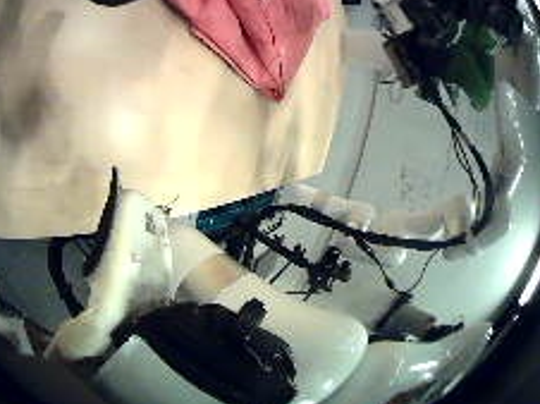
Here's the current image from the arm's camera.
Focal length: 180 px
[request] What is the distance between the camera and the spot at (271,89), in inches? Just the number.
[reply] 10
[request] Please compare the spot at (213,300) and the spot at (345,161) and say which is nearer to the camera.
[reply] spot at (213,300)
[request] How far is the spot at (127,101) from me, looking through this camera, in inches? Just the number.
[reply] 5
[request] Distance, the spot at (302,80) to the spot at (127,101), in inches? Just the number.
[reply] 16
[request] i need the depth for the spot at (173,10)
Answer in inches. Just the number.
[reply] 4
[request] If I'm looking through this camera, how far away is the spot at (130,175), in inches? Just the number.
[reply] 6
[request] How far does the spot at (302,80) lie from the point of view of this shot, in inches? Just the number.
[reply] 15
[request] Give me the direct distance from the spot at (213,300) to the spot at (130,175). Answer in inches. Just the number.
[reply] 6
